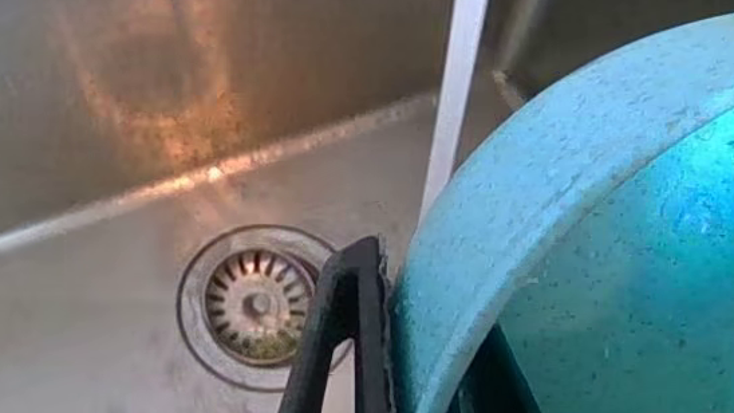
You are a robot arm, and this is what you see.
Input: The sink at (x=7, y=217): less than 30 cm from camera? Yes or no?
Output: No.
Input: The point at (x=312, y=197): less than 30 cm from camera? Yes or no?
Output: No.
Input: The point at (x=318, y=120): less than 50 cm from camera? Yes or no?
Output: No.
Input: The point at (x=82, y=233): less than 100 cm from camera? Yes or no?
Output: Yes.
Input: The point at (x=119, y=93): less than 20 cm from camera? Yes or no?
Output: No.
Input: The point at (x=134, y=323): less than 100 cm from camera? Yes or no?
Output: Yes.
